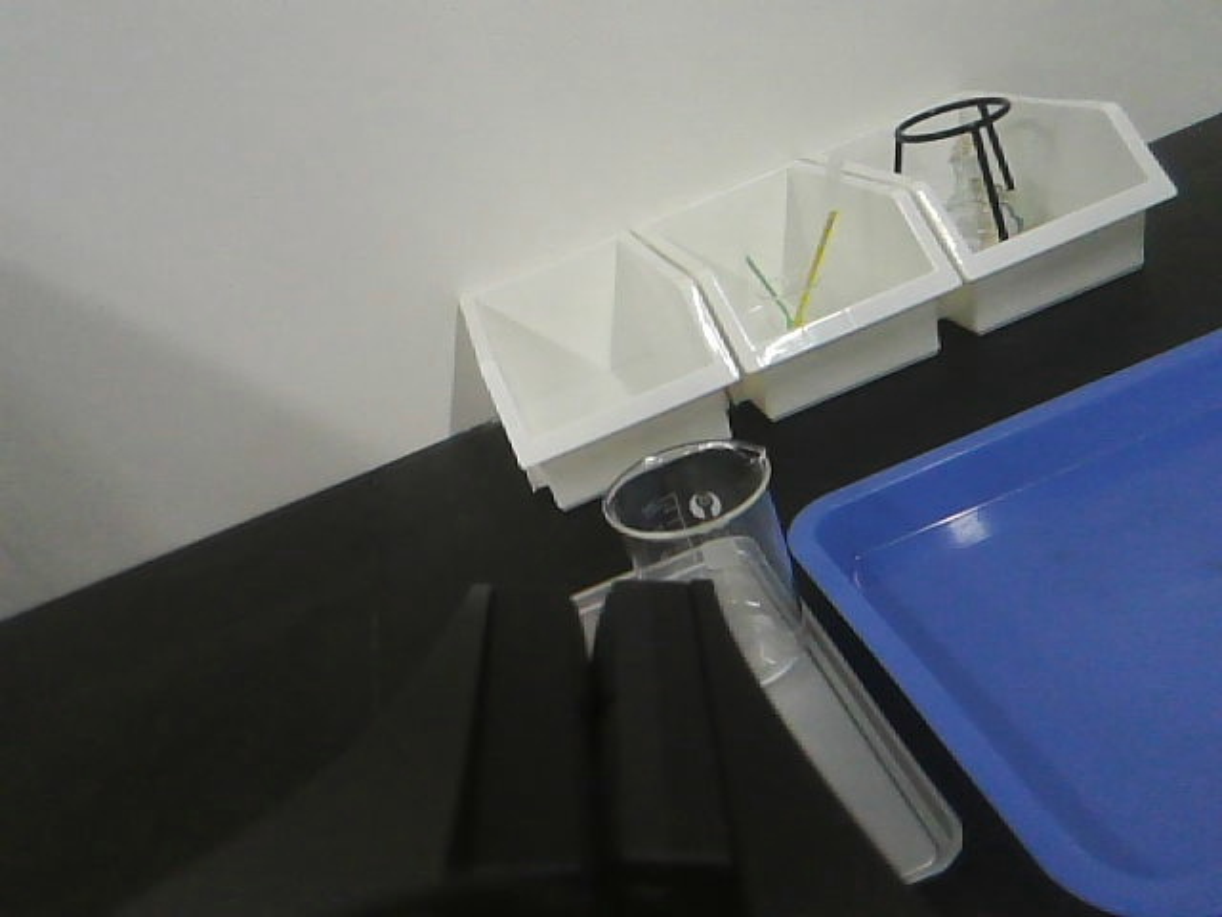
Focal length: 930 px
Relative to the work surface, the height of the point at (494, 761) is 25.9 centimetres.
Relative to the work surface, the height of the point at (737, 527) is 9.0 centimetres.
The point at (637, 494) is 9.1 centimetres above the work surface.
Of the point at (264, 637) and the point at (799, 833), the point at (264, 637) is lower.
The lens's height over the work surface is 31.3 centimetres.
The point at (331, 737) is 0.0 centimetres above the work surface.
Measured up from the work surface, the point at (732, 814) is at 25.2 centimetres.
